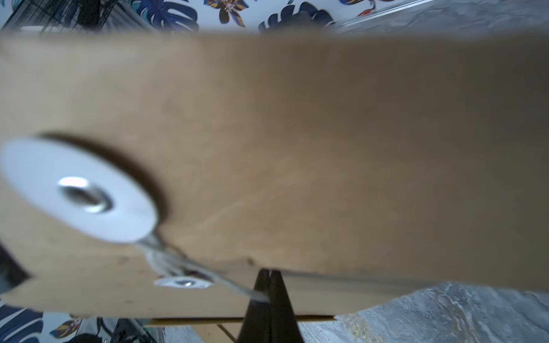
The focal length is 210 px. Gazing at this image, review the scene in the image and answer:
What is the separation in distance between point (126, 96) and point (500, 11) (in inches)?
20.49

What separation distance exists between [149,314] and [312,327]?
0.769 feet

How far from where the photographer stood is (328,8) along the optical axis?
0.47m

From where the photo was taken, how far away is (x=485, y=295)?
0.23m

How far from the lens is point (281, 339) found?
0.196ft

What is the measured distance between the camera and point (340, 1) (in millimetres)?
455

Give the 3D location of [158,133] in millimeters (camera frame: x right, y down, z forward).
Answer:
(-23, -7, 40)

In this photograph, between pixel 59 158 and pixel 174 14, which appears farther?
pixel 174 14

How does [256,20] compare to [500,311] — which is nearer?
[500,311]

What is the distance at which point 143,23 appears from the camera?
65.6 cm

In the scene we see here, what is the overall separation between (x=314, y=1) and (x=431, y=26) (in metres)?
0.25

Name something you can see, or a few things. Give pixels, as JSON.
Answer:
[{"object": "string", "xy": [237, 286]}, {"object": "larger disc", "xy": [76, 188]}]

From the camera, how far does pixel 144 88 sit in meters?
0.04

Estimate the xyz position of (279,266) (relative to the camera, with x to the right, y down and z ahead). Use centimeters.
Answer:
(0.2, 3.7, 8.7)

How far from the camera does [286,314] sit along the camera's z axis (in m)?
0.07

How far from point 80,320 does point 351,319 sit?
2.543ft

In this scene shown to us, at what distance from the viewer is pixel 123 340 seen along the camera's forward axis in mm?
475

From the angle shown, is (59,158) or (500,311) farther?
(500,311)
